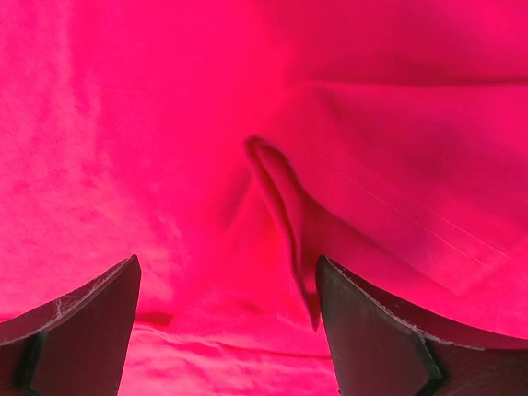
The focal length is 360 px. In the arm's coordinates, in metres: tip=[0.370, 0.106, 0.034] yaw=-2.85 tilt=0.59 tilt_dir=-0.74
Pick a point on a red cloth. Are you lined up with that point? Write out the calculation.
Red cloth: pixel (99, 115)
Where the gripper would land: (239, 250)
Gap right in the image ≈ -0.065 m
Gap up in the image ≈ 0.057 m
Image right, in the arm's axes = (cos(yaw), sin(yaw)) = (cos(-2.85), sin(-2.85)) = (-0.958, -0.287)
Image up, in the arm's axes = (-sin(yaw), cos(yaw)) = (0.287, -0.958)
Move = gap right · image right + gap up · image up = -0.065 · (-0.958, -0.287) + 0.057 · (0.287, -0.958) = (0.079, -0.036) m
New position = tip + move = (0.370, 0.106) + (0.079, -0.036) = (0.449, 0.070) m
Distance to move = √(0.079² + (-0.036)²) = 0.087 m
Lined up (within 0.02 m)? 0.087 ≥ 0.02, so no
